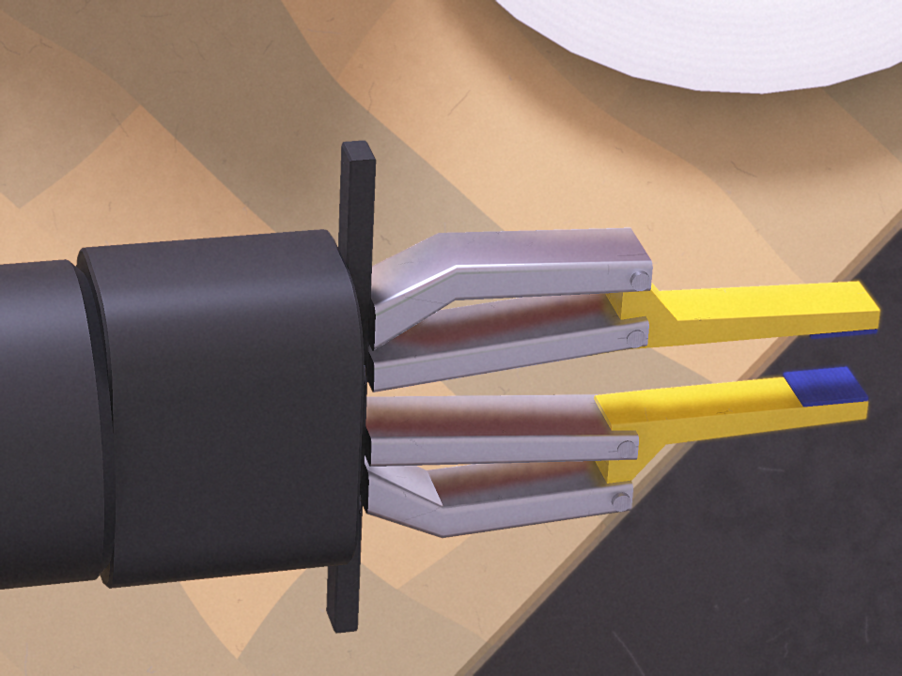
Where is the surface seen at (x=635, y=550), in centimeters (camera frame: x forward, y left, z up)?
(158.8, -9.2, -10.6)

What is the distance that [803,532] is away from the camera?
62.63 inches

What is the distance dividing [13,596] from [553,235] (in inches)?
11.21

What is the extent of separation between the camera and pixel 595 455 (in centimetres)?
74.8

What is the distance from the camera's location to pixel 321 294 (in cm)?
70.2

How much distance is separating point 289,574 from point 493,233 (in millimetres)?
248

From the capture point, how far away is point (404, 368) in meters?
0.72

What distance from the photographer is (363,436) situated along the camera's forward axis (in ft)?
2.42

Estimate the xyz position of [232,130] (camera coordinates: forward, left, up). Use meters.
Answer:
(0.984, 0.068, 0.064)

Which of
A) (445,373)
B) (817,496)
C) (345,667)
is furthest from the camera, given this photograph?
(817,496)

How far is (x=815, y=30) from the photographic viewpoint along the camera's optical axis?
38.59 inches

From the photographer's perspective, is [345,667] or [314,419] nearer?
[314,419]

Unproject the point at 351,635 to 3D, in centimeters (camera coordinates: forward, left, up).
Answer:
(94.9, 3.0, -8.9)

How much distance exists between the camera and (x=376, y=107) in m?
0.99

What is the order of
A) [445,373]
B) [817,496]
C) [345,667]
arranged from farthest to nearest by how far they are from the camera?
[817,496] → [345,667] → [445,373]

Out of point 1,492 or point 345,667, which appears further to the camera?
point 345,667

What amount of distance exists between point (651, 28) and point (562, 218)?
6.5 cm

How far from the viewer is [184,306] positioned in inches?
27.36

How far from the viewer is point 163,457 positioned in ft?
2.30

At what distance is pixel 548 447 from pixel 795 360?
0.88 metres

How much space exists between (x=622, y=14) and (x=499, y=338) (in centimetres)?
27.4

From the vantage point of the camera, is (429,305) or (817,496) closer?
(429,305)

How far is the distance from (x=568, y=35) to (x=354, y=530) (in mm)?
293
